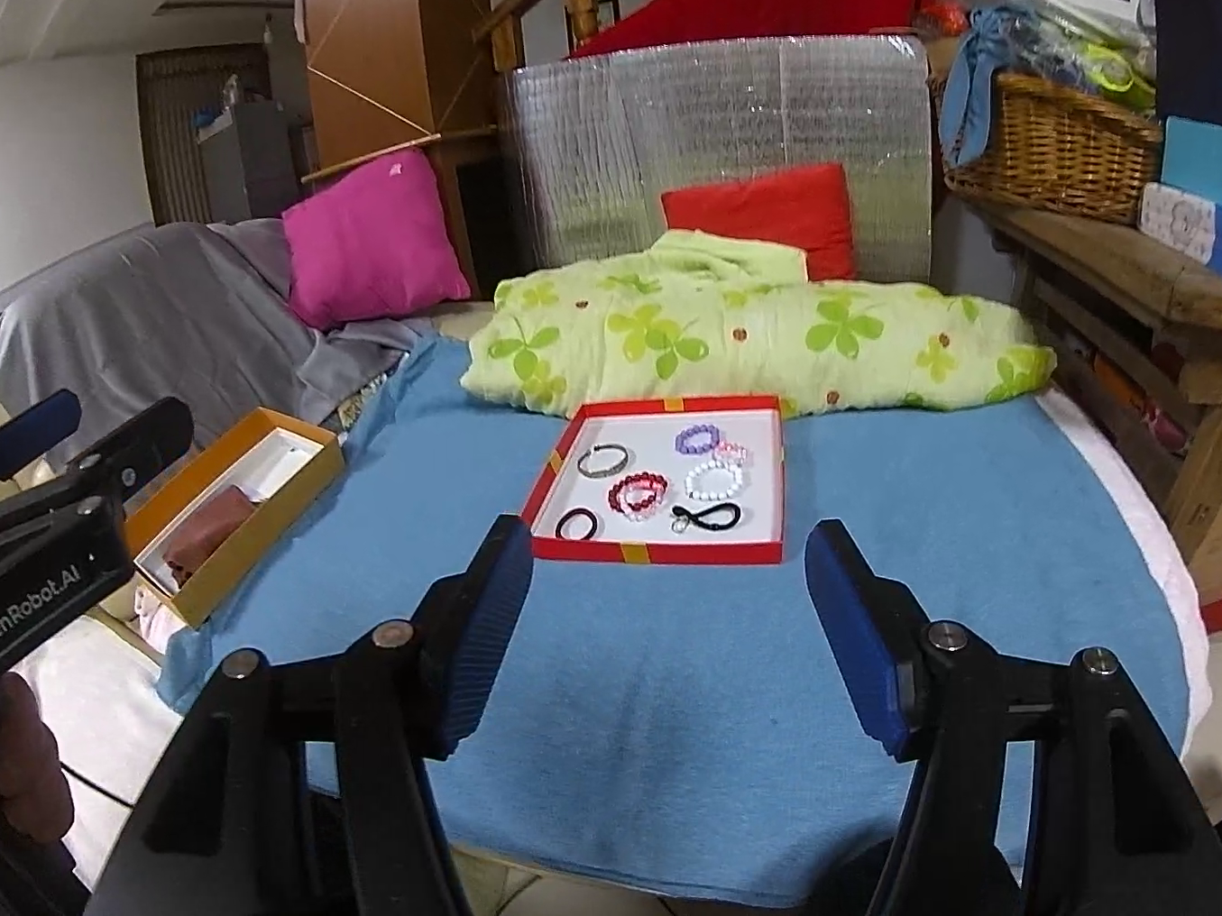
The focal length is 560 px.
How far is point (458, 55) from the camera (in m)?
1.11
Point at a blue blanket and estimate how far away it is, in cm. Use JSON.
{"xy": [701, 655], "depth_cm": 41.0}
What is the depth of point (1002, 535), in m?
0.47
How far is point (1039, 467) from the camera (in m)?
0.54
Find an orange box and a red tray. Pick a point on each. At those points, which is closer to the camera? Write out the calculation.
Orange box: pixel (232, 517), depth ~ 55.1 cm
Red tray: pixel (669, 554), depth ~ 49.9 cm
Comparison: 49.9 < 55.1
Closer: red tray
